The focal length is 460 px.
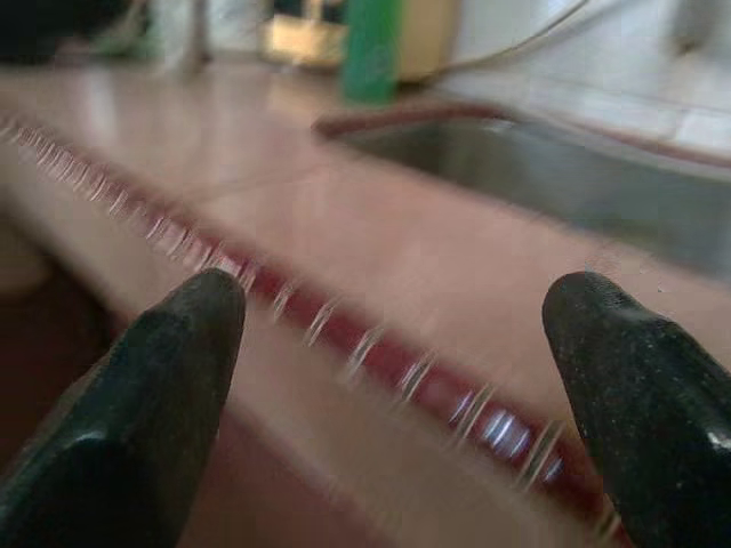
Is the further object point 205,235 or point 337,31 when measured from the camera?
point 337,31

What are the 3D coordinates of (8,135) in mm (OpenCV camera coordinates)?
(-255, -94, 330)

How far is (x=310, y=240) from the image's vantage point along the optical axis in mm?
208

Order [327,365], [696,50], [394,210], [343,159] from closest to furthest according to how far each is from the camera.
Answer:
[327,365]
[394,210]
[343,159]
[696,50]

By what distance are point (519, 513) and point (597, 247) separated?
16.1cm

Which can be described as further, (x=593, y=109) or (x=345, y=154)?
(x=593, y=109)

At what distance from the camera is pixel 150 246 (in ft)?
0.73

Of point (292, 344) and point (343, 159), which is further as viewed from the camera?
point (343, 159)

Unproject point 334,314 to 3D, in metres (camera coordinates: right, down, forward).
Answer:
(-0.011, 0.017, 0.164)

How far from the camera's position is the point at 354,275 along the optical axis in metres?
0.19

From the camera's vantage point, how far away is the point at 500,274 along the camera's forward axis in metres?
0.20

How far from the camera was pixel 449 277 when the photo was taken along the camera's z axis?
7.59 inches

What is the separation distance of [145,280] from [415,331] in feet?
0.50

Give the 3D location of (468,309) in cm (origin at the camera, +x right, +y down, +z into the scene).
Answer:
(3.9, 1.6, 17.3)

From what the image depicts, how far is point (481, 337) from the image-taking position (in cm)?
15.9

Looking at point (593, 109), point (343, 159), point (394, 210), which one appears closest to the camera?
point (394, 210)

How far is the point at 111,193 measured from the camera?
0.24m

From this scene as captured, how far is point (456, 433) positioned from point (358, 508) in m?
0.07

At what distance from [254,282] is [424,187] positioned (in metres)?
0.14

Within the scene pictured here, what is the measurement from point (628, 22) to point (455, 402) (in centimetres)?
58.1

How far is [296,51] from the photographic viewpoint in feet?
2.10

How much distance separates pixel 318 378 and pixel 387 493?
1.81 inches

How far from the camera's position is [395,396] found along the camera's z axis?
0.461 feet
